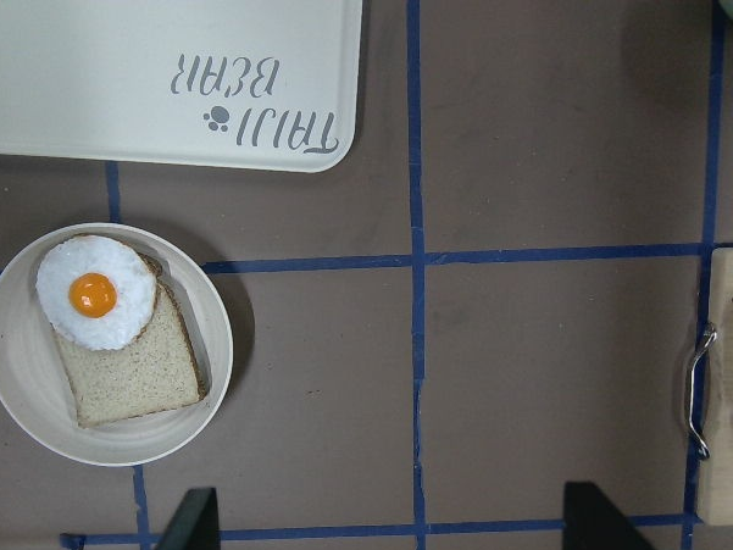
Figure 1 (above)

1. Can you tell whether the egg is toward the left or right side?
left
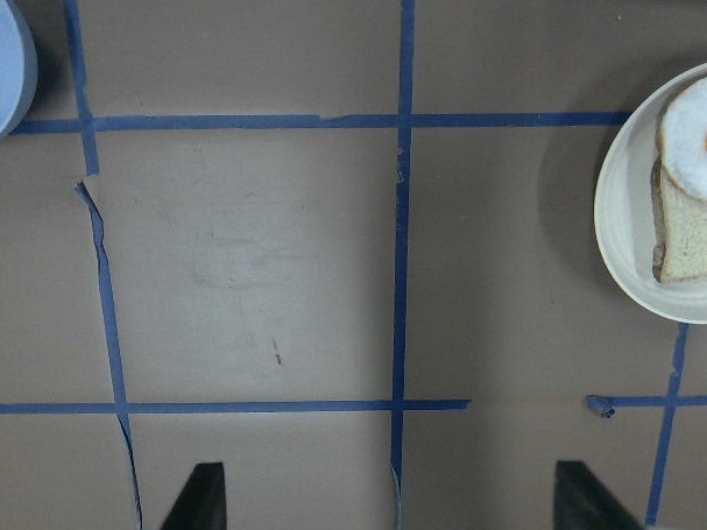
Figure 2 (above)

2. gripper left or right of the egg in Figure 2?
left
